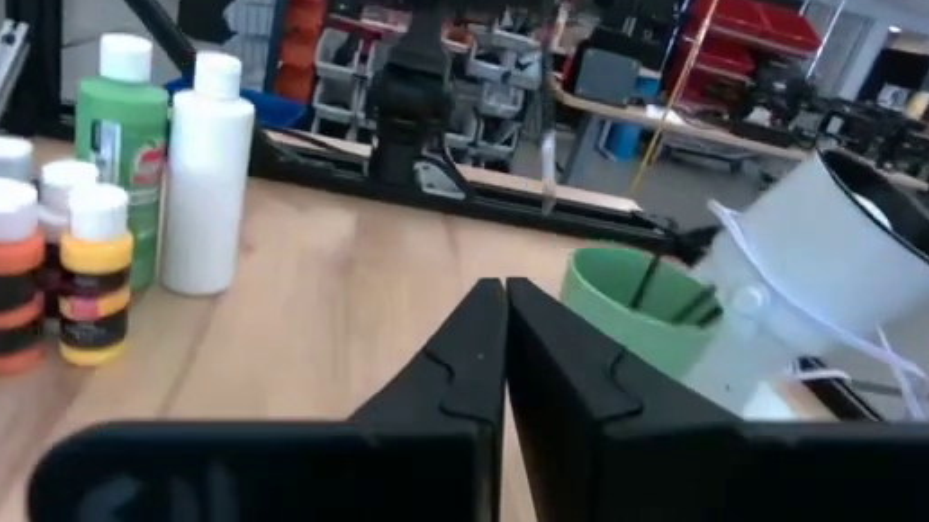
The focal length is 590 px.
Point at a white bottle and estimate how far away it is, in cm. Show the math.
Position in the image: (211, 135)
Opposite edges: (198, 293), (219, 53)
Span in the image = √((219 − 198)² + (293 − 53)²) = 241 px
Actual span ≈ 16.2 cm
Distance from the camera = focal length × actual span ÷ span in the image = 590 × 16.2 ÷ 241 = 39.7 cm
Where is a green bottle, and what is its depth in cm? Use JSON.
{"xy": [123, 105], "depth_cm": 33.7}
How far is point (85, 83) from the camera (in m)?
0.340
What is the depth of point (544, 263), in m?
0.600
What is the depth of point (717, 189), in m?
4.170
